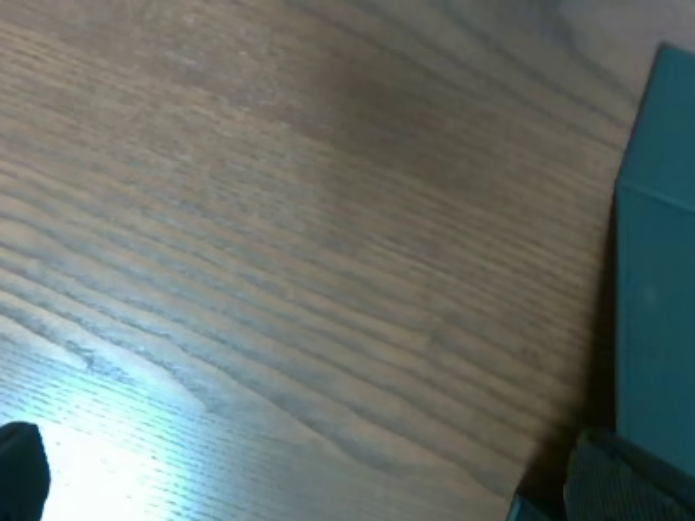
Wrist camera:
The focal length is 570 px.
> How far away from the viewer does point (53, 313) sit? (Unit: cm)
about 26.0 cm
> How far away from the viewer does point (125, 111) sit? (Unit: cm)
about 26.4 cm
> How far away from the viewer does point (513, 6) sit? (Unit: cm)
about 29.3 cm
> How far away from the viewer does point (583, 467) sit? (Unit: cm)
about 9.4 cm
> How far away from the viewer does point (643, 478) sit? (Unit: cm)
about 7.9 cm
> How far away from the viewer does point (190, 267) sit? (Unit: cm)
about 26.9 cm
